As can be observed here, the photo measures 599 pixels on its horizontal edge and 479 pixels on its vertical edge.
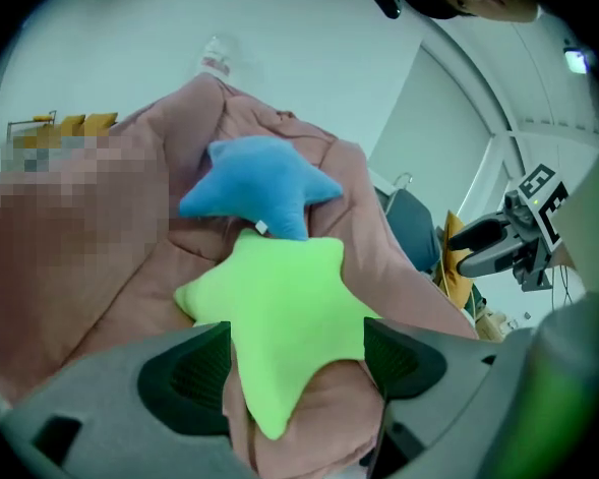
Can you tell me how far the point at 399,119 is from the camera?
956 millimetres

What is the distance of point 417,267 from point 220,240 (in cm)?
84.8

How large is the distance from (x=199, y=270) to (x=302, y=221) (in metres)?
0.234

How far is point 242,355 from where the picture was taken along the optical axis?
0.147 m

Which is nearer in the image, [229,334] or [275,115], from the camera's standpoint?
[229,334]

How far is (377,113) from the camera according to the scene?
0.869m

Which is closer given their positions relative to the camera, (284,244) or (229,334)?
(229,334)

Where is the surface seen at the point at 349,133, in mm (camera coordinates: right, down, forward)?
(345, -731, 929)

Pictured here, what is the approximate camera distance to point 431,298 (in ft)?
0.610

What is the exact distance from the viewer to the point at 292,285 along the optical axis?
197mm

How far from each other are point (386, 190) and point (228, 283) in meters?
0.683

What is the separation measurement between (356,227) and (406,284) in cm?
17.2

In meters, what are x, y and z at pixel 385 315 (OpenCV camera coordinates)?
(0.133, 0.115, 0.203)

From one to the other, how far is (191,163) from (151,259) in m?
0.242

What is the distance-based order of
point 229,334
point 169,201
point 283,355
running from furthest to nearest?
point 169,201
point 283,355
point 229,334

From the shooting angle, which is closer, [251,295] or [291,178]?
[251,295]

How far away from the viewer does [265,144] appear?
0.277 metres

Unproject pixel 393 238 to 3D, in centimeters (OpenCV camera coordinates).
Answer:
(22.4, -0.4, 33.9)

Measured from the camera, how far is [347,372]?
178 mm

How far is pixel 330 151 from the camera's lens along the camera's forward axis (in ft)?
1.669

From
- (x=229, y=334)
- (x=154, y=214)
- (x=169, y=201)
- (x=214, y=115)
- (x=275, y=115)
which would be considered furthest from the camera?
(x=275, y=115)

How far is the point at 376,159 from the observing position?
1088mm

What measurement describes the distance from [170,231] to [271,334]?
0.297 meters
